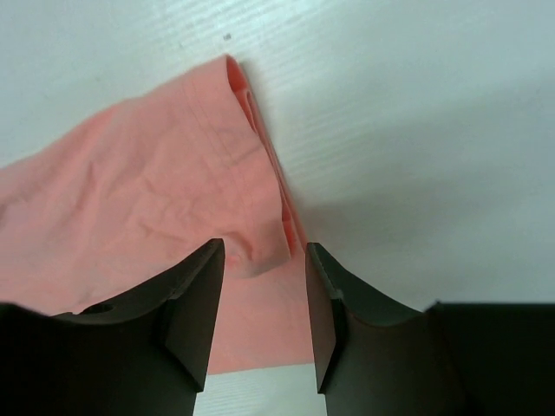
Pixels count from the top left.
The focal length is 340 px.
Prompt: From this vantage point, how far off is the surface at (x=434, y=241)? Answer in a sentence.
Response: The depth of the surface at (x=434, y=241) is 211 mm.

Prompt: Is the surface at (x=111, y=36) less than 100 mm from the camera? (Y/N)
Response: N.

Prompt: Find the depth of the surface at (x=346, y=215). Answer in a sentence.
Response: The distance between the camera and the surface at (x=346, y=215) comes out to 214 mm.

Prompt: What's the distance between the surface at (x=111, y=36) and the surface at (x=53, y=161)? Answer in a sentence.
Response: The direct distance between the surface at (x=111, y=36) and the surface at (x=53, y=161) works out to 97 mm.

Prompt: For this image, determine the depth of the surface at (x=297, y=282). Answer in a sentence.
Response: In this image, the depth of the surface at (x=297, y=282) is roughly 238 mm.

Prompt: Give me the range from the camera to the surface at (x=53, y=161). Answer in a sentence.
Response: The surface at (x=53, y=161) sits 234 mm from the camera.

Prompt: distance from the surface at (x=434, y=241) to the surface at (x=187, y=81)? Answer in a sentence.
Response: The surface at (x=187, y=81) lies at a distance from the surface at (x=434, y=241) of about 176 mm.

